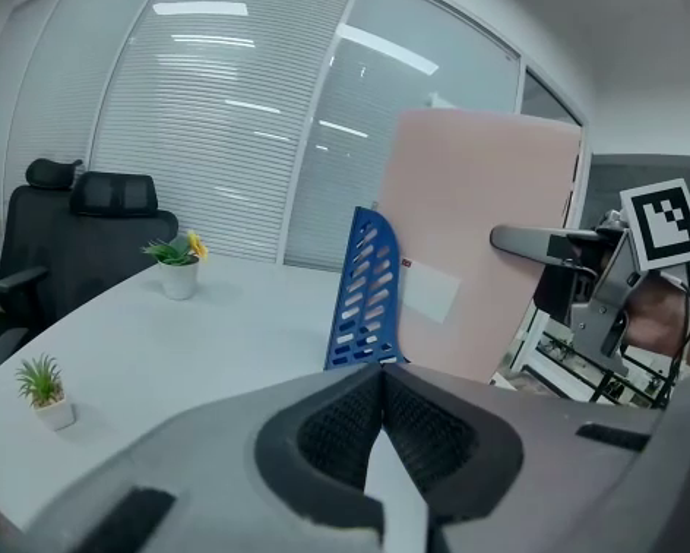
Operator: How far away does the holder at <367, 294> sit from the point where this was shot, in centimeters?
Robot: Approximately 30.8cm.
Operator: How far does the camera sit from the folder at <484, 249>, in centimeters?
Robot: Approximately 20.3cm.
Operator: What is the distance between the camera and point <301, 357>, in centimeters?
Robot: Approximately 45.2cm.
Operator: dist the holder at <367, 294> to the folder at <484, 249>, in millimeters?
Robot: Approximately 165mm.
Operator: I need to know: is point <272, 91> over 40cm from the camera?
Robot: Yes.
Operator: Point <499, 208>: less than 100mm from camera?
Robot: No.
